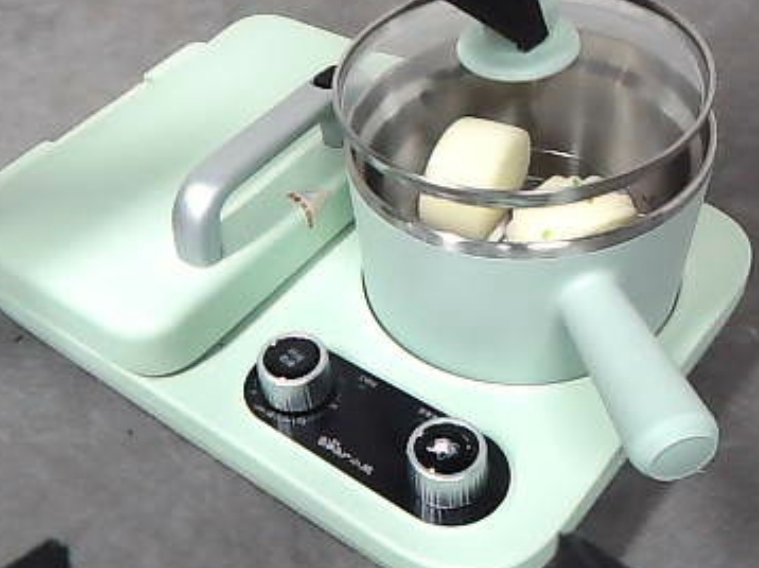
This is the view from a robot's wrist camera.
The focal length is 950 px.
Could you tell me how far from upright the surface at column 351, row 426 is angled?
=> About 89°.
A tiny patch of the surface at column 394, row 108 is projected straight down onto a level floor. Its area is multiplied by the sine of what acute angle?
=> About 39°.
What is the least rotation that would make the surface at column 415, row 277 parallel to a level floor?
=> About 87°.
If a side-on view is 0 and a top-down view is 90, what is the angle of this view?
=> About 45°.
